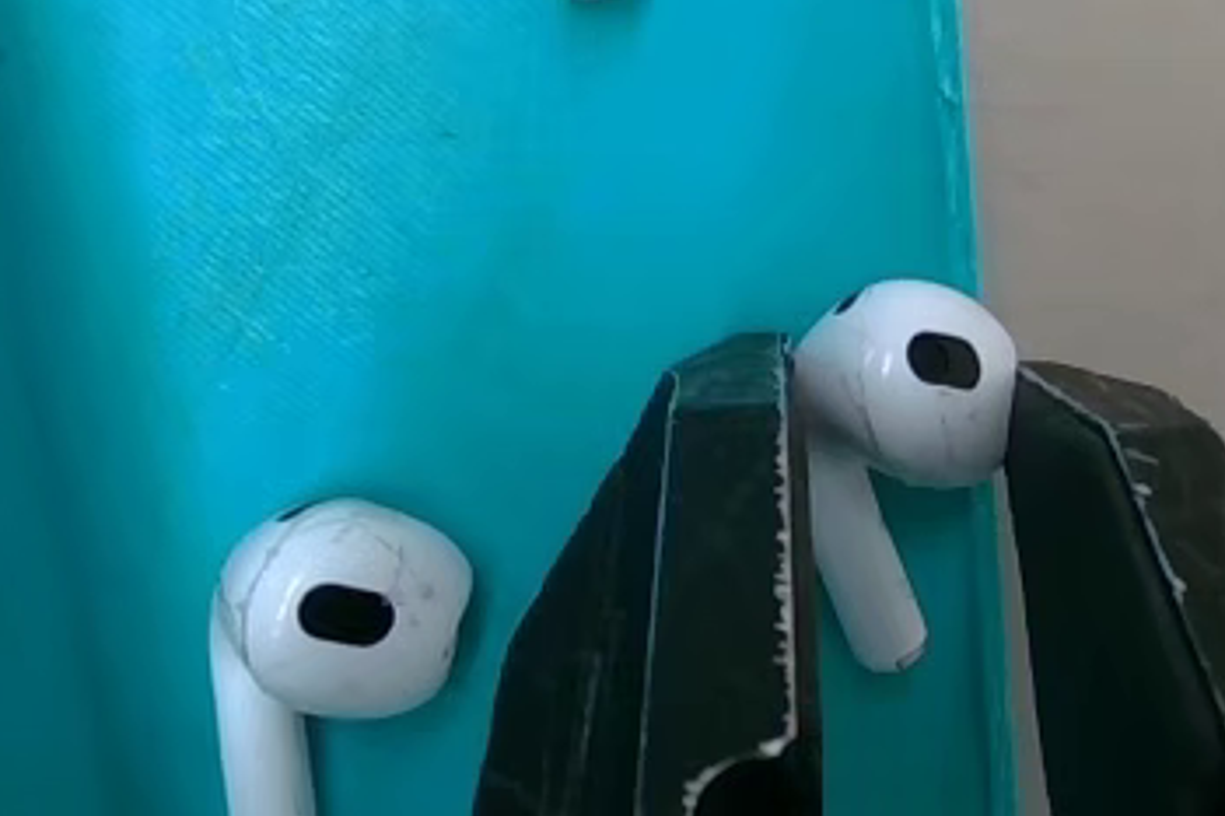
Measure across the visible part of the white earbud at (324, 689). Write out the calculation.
Physical span ≈ 1.5 cm
Endpoints: (212, 656), (400, 712)
Span in pixels = √((400 - 212)² + (712 - 656)²) = 196 px
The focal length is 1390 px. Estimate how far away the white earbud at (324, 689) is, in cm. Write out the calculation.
Depth = focal length · physical span / span in pixels = 1390 · 1.5 / 196 = 10.6 cm
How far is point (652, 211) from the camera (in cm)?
10.9
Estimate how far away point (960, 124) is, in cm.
11.2
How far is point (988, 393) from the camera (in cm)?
9.8
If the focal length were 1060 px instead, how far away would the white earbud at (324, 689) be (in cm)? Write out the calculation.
Depth = focal length · physical span / span in pixels = 1060 · 1.5 / 196 = 8.1 cm
